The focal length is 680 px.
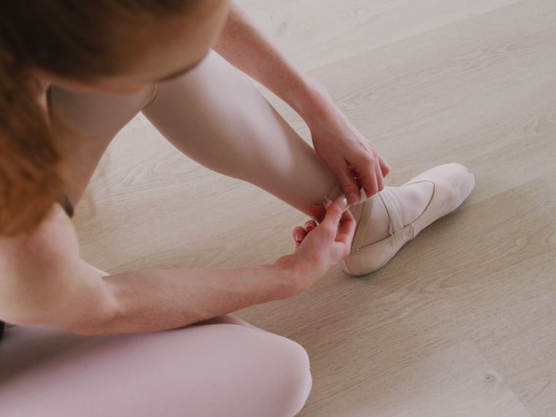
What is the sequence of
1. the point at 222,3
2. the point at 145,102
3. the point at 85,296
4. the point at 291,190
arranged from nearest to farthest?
the point at 222,3, the point at 85,296, the point at 145,102, the point at 291,190

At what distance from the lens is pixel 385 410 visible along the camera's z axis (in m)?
1.01

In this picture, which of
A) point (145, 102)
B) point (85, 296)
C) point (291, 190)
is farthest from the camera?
point (291, 190)

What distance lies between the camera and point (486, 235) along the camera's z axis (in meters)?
1.18

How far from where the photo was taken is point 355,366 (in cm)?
105

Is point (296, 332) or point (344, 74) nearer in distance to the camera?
point (296, 332)

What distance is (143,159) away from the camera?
127 cm

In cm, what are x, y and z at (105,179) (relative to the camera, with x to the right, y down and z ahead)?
(-32, -5, 125)

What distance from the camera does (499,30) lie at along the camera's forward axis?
147 centimetres

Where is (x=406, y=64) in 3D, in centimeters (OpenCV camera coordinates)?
(27, -30, 141)

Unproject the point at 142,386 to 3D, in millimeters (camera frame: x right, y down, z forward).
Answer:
(-150, 197, 752)

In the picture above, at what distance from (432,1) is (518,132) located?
401mm

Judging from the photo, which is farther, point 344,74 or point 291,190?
point 344,74

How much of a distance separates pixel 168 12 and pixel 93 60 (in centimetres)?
6

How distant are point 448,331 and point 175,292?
49 cm

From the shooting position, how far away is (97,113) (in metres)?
0.76

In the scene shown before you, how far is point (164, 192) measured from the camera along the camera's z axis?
4.03 ft

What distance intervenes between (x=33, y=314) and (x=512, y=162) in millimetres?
947

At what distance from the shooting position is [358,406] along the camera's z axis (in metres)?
1.01

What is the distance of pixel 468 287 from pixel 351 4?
0.72m

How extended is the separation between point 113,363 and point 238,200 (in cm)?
51

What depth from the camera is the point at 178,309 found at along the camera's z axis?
2.60 ft

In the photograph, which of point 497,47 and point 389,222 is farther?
point 497,47
